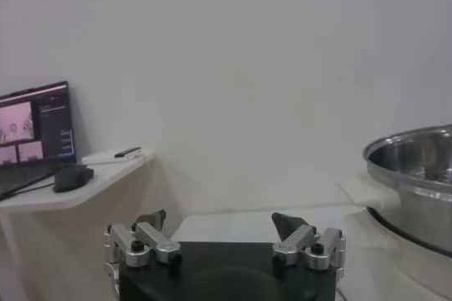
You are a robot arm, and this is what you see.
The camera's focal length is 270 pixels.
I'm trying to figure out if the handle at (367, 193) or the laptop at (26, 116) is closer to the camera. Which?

The handle.

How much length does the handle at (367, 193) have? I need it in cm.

6.6 centimeters.

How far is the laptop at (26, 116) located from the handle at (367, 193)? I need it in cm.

98.2 centimeters.

